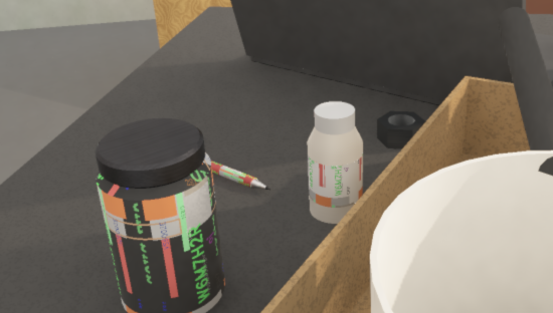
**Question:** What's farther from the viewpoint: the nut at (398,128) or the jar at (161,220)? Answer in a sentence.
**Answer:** Between the nut at (398,128) and the jar at (161,220), the object deeper in the scene is the nut.

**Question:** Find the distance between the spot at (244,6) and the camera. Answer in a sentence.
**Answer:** The camera sees the spot at (244,6) at a depth of 77.3 centimetres.

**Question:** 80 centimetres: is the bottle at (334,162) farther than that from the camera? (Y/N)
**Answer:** N

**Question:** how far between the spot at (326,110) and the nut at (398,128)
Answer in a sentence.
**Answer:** Measured in 3D, the distance from the spot at (326,110) to the nut at (398,128) is 13.7 centimetres.

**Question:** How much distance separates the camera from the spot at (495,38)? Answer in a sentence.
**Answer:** The distance between the lens and the spot at (495,38) is 59.7 centimetres.

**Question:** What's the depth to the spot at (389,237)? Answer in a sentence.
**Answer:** The estimated depth of the spot at (389,237) from the camera is 32.6 centimetres.

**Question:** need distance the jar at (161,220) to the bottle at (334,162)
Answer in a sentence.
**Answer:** The vector from the jar at (161,220) to the bottle at (334,162) has a length of 15.7 centimetres.

